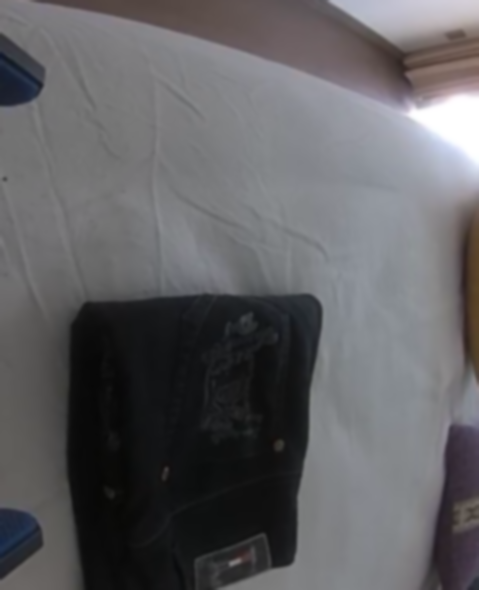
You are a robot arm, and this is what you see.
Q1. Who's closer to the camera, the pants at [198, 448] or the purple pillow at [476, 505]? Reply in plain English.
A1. The pants is closer.

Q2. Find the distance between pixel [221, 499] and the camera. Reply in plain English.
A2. Looks like 43.7 cm.

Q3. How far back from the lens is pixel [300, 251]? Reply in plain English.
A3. The camera is 55.8 cm from pixel [300, 251].

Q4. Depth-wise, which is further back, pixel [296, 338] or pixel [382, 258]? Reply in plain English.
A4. The more distant is pixel [382, 258].

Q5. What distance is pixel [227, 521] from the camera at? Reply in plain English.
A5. Somewhere near 43.9 cm.

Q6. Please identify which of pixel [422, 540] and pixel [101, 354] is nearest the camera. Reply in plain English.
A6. Looks like pixel [101, 354].

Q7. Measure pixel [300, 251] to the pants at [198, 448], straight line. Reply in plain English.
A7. Best guess: 25.5 cm.

